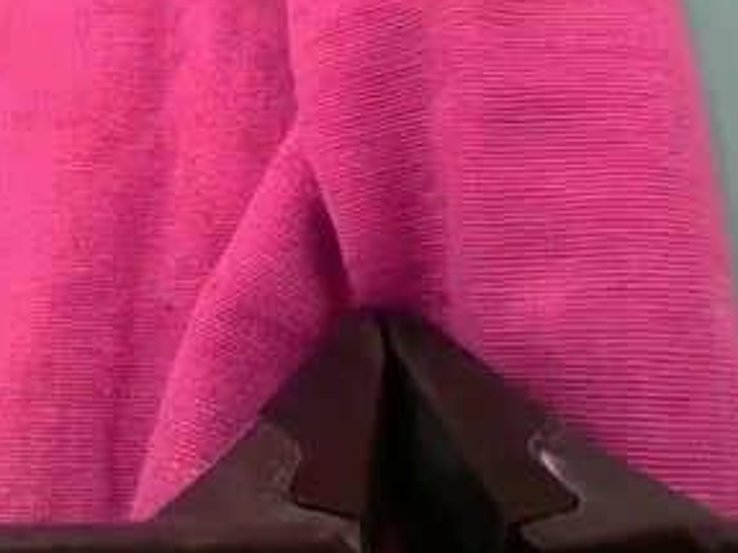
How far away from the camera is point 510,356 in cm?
10.3

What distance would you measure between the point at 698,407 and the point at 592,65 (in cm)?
4.4

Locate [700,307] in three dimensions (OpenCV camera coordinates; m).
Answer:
(0.039, 0.003, 0.101)

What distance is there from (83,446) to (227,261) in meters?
0.04

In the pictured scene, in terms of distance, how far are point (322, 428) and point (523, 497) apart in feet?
0.06

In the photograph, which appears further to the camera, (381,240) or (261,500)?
(381,240)

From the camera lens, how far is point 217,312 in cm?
11.1

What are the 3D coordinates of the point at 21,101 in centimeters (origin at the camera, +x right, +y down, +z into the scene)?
(-5.8, -2.9, 13.2)

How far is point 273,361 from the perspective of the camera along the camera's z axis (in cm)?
11.0

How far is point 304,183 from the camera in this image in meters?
0.11

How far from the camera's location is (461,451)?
73 millimetres

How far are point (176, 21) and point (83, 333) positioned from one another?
5.2 cm

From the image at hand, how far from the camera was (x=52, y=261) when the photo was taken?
0.409ft

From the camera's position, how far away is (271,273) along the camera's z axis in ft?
0.36

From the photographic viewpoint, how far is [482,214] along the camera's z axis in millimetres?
105

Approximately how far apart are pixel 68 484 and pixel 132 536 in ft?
0.30

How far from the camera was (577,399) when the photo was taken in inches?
3.97

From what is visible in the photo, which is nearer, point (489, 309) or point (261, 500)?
point (261, 500)

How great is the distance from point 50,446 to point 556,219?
78mm

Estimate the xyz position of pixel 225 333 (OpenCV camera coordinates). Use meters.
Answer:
(-0.019, 0.007, 0.110)

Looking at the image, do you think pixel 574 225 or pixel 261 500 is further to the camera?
pixel 574 225
